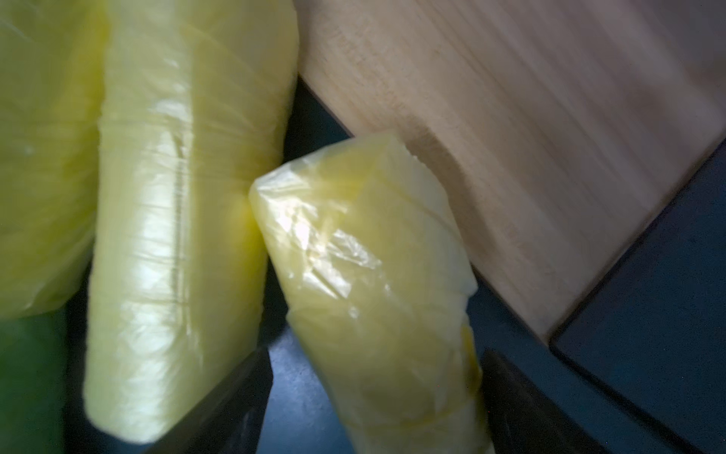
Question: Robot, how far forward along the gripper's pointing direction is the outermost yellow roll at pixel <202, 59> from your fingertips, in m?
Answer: 0.021

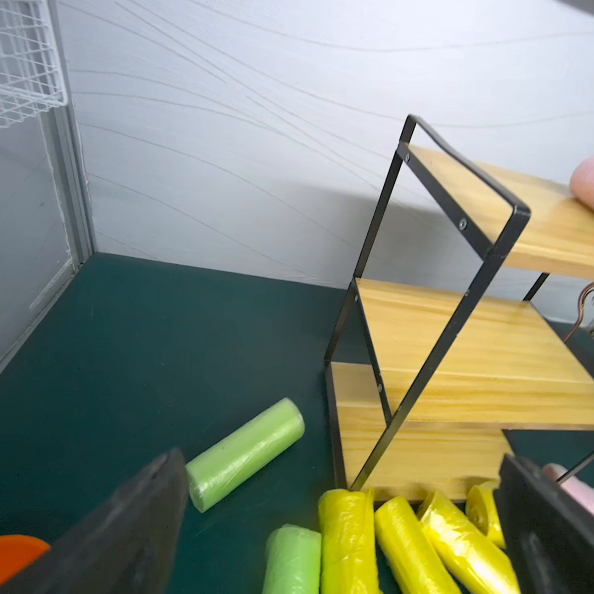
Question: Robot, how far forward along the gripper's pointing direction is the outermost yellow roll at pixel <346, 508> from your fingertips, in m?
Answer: 0.150

